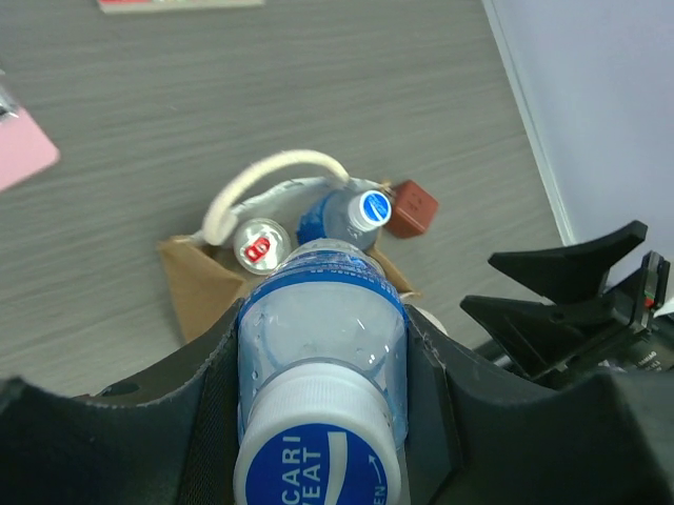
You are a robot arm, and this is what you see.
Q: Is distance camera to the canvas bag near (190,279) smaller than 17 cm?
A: no
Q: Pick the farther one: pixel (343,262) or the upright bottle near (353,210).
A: the upright bottle near (353,210)
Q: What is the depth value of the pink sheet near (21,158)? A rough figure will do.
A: ~41 cm
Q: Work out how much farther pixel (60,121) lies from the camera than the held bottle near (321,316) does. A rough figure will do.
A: ~32 cm
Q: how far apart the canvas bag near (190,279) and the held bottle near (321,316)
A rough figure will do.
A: ~33 cm
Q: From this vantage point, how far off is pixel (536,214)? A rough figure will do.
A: ~72 cm
